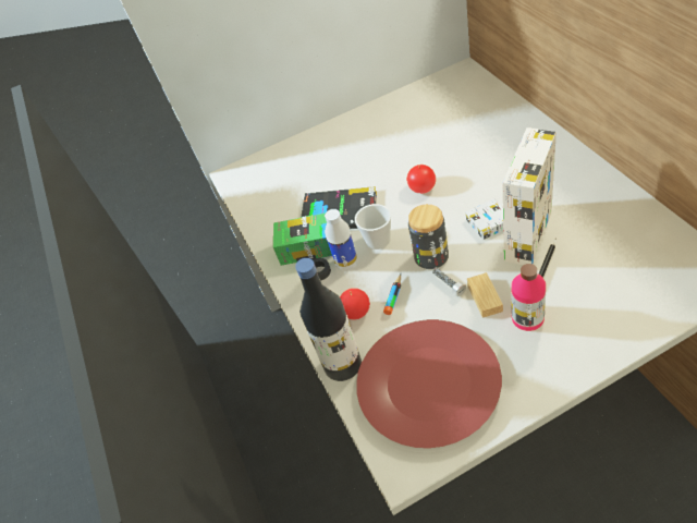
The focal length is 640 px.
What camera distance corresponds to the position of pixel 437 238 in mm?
1290

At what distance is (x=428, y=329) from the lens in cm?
124.8

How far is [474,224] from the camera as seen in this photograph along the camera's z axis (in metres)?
1.399

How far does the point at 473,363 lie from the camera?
118.5 centimetres

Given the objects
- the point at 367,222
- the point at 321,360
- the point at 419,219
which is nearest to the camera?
the point at 321,360

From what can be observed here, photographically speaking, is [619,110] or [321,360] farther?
[619,110]

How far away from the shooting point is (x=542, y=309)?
1180mm

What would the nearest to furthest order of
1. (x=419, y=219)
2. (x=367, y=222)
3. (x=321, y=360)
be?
(x=321, y=360), (x=419, y=219), (x=367, y=222)

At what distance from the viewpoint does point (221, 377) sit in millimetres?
2053

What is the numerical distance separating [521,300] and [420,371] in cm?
23.0

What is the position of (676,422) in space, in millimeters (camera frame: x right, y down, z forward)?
(877, 430, 1659)

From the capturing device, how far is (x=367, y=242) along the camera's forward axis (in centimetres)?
142.2

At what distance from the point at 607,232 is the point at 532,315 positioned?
0.307 meters

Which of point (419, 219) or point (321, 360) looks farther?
point (419, 219)

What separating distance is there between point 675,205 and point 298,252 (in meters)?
0.816

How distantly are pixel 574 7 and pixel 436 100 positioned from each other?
0.493m

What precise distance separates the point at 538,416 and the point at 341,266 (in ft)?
1.730

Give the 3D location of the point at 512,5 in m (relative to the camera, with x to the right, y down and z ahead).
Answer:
(0.400, -0.624, 1.539)

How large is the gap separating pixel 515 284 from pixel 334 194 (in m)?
0.565

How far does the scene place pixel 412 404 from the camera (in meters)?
1.160

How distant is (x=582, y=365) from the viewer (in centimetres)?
114.5

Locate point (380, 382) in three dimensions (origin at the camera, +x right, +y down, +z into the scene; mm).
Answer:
(61, 228, 1198)
